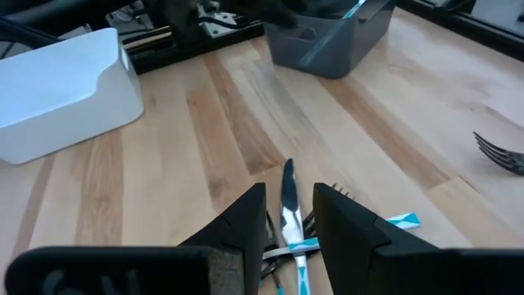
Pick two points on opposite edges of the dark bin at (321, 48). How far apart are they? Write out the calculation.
True size ~ 16.4 cm
Opposite edges: (268, 39), (378, 39)
Size in the image = 378 - 268 = 110 px
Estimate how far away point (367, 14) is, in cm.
33.2
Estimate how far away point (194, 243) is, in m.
0.059
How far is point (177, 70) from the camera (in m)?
0.448
